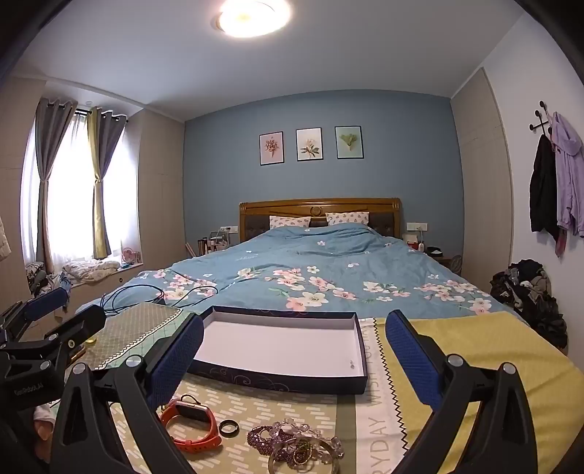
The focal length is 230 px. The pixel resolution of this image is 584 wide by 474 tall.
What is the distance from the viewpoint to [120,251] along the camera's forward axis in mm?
2150

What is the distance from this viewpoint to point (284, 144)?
2.42m

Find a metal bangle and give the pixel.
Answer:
(303,459)

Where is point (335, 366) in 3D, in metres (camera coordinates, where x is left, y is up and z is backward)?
(-0.063, -0.167, -0.295)

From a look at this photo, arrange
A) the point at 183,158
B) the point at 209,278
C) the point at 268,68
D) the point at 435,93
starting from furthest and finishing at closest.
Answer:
the point at 183,158
the point at 435,93
the point at 268,68
the point at 209,278

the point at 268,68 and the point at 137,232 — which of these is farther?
the point at 137,232

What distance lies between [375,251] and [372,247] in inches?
6.37

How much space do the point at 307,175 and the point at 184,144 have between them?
6.273 ft

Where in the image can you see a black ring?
(229,427)

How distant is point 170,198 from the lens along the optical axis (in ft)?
8.53

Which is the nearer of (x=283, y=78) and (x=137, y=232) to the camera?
(x=283, y=78)

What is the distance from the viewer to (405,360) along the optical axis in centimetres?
8.2

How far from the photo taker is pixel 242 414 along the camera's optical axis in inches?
8.10

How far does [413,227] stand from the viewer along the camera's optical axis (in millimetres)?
2241

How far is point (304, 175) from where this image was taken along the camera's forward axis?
2.43 metres

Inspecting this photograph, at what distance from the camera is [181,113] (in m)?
2.37

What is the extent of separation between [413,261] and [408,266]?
0.309ft

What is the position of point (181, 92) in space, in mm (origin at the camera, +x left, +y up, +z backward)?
(1274, 1831, -1835)

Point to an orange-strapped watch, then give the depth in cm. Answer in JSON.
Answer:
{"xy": [192, 419], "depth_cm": 18.6}

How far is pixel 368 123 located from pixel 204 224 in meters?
2.42
